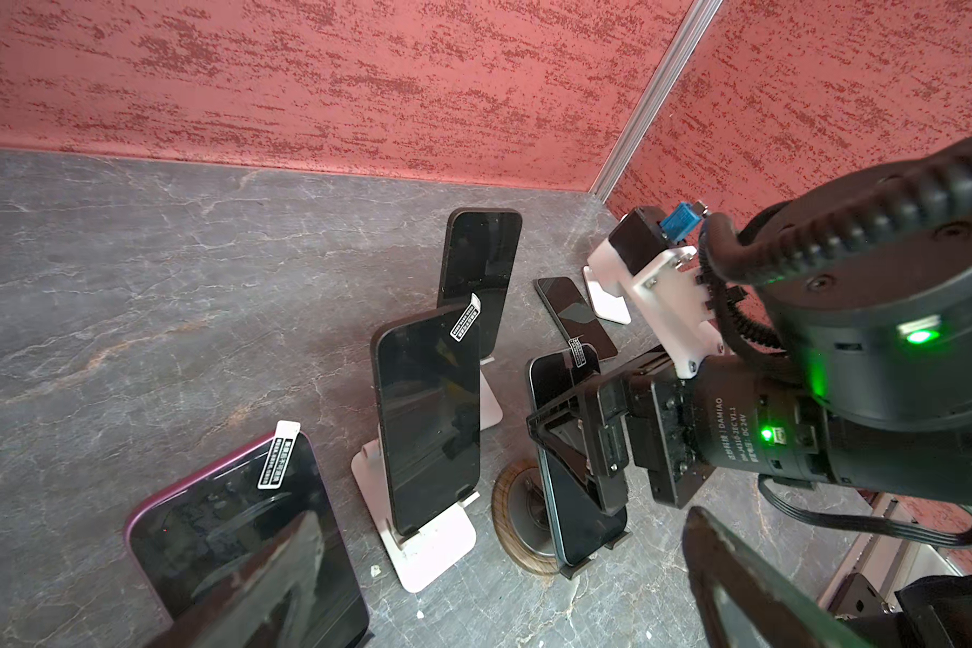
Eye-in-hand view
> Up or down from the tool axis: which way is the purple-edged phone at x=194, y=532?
down
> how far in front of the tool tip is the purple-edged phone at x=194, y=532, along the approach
around 4.0 cm
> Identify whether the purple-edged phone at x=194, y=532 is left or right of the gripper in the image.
left
